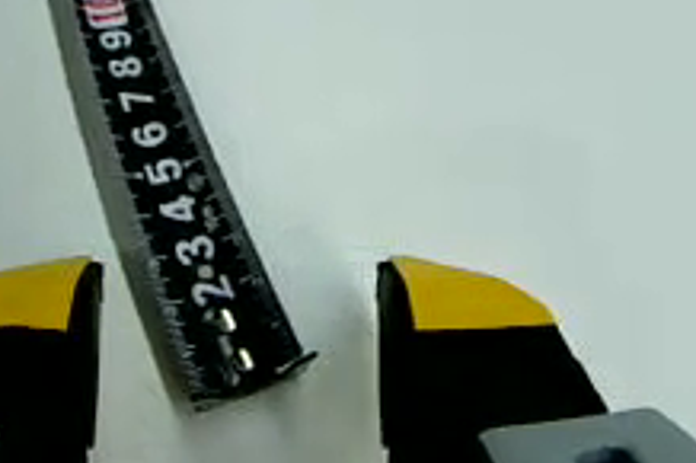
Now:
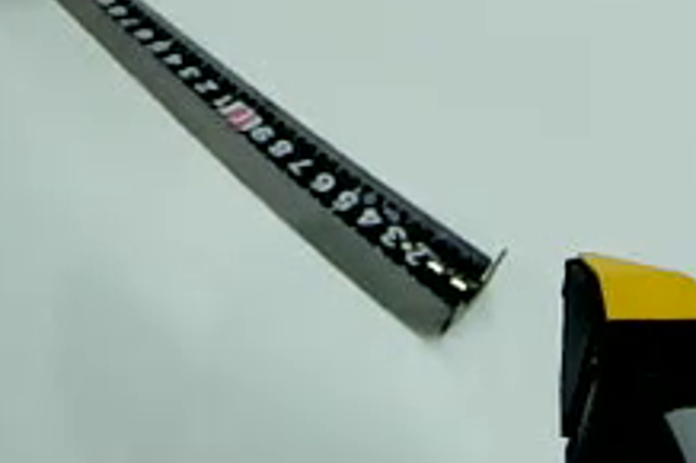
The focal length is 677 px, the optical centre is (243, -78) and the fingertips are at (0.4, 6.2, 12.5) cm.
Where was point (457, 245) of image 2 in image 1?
[267, 304]
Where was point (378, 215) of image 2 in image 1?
[193, 210]
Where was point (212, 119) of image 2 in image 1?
[68, 3]
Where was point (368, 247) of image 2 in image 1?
[149, 253]
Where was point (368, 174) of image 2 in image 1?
[209, 147]
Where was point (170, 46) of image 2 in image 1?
out of view
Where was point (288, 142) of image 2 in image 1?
[140, 62]
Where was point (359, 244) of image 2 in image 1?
[141, 243]
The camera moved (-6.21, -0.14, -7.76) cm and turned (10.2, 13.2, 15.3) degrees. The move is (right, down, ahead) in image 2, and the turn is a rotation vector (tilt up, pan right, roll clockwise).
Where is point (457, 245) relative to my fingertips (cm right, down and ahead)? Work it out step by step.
Match in image 1: (267, 304)
Lens distortion: large, but it mostly cancels out here
Corrected for the turn = (267, 304) rotated by (-10.2, -13.2, -15.3) degrees = (236, 480)
Disparity in y = 480 - 245 = 235 px
Pixels from centre = 480 - (-78) = 558 px
Depth = (focal length · move down - pixels from centre · move ahead) / disparity = (677 · (-0.14) - 558 · (-7.76)) / 235 = (-94.78 - (-4330.08)) / 235 = 4235.3 / 235 = 18.0 cm
Right of the camera ≈ 6.4 cm
Down from the camera ≈ 9.7 cm
Offset = (right, down, depth) - fingertips = (6.4, 9.7, 18.0) - (0.4, 6.2, 12.5) = (6.0, 3.5, 5.5) cm
Between the fingers? no
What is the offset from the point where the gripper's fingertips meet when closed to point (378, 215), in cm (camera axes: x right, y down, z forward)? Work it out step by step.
Match in image 1: (193, 210)
Lens distortion: large, but it mostly cancels out here
Corrected for the turn = (193, 210) rotated by (-10.2, -13.2, -15.3) degrees = (127, 404)
Disparity in x = 127 - 378 = -251 px
Pixels from centre = 127 - 243 = -116 px
Depth = (focal length · move right - pixels from centre · move ahead) / disparity = (677 · (-6.21) - (-116) · (-7.76)) / (-251) = (-4204.17 - 900.16) / (-251) = -5104.33 / (-251) = 20.3 cm
Right of the camera ≈ 4.4 cm
Down from the camera ≈ 9.5 cm
Offset = (right, down, depth) - fingertips = (4.4, 9.5, 20.3) - (0.4, 6.2, 12.5) = (4.0, 3.3, 7.8) cm
Between the fingers? no
